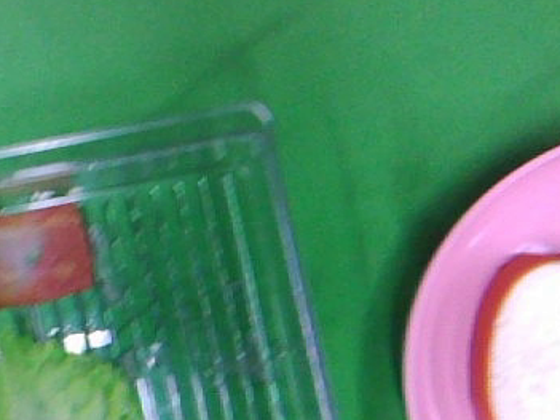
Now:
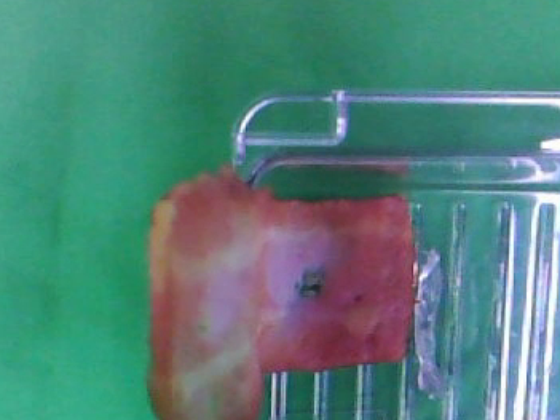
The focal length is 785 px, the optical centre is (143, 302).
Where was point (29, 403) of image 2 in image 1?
out of view
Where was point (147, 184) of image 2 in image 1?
out of view
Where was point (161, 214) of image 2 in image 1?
out of view
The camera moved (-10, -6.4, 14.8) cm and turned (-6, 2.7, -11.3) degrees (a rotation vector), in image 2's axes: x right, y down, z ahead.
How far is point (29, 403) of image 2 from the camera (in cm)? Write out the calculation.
In image 1: out of view, so can't triangulate
Depth by eye ≈ 20.9 cm
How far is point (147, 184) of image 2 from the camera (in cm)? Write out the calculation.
In image 1: out of view, so can't triangulate
Depth by eye ≈ 20.2 cm
